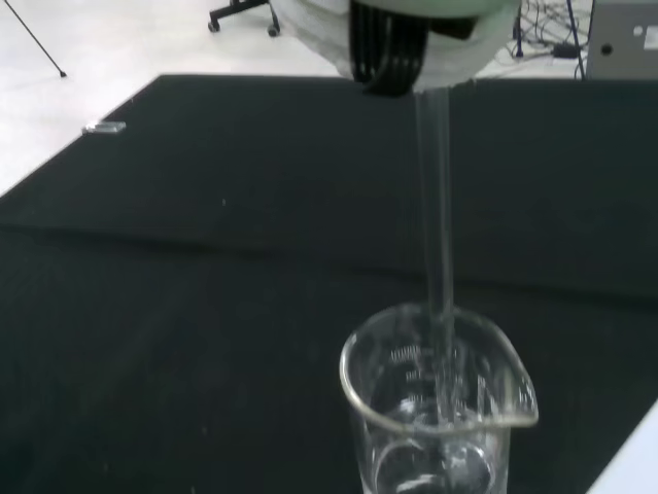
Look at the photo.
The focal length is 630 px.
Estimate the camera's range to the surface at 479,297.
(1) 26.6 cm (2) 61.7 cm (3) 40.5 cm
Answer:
3
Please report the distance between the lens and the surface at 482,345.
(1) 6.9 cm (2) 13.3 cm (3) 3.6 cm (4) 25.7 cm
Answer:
4
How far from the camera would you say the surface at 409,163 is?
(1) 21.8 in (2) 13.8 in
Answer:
1
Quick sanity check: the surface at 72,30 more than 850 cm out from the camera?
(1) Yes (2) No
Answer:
2
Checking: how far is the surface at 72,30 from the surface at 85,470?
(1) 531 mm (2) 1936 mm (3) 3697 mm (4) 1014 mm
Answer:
3
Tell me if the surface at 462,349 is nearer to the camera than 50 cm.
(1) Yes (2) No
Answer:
1
